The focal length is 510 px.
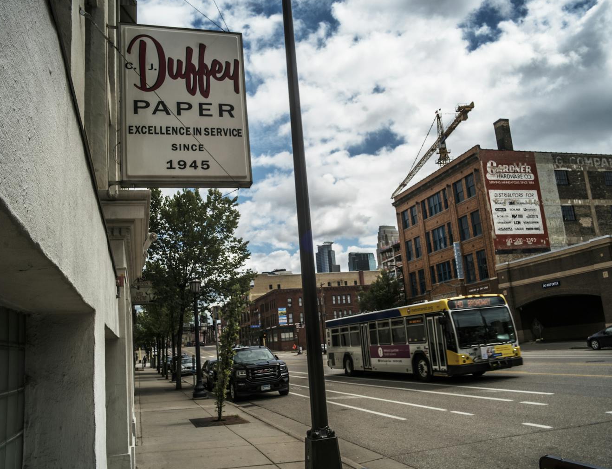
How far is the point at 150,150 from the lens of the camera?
5743 mm

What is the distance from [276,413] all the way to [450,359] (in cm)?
604

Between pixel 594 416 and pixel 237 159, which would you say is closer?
pixel 237 159

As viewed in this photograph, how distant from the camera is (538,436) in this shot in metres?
8.43

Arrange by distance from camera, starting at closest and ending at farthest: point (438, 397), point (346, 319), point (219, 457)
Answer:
1. point (219, 457)
2. point (438, 397)
3. point (346, 319)

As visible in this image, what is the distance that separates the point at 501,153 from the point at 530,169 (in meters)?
3.16

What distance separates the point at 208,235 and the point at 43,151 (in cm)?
2391

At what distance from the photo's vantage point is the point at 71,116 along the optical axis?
2.26 m

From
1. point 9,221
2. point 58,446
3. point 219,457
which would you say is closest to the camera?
point 9,221

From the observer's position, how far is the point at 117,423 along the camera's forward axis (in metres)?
6.54

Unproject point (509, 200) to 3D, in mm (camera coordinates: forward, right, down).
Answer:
(43033, 17281, -2910)

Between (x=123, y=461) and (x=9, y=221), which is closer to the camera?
(x=9, y=221)

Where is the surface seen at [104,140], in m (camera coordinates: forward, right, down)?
(6.66, -2.61, -1.22)

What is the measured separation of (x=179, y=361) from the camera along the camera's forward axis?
25.4 meters

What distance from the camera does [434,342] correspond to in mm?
17736

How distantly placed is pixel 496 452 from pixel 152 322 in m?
38.3

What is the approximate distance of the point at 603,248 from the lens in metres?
33.2

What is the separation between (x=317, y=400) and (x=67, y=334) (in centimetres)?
421

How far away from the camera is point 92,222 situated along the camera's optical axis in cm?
311

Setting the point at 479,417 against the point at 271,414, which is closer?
the point at 479,417

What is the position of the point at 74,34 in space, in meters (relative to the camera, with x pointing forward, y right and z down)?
(3.17, -1.43, -1.23)

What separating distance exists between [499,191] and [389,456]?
38379 mm

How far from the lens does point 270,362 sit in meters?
19.4
